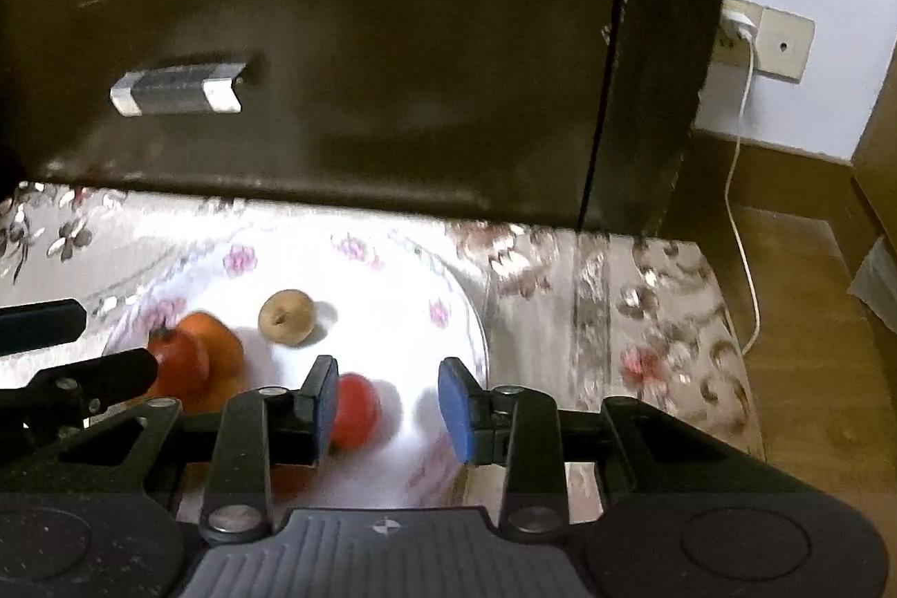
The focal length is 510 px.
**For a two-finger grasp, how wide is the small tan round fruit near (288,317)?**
Approximately 27 mm.

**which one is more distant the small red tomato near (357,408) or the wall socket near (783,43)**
The wall socket.

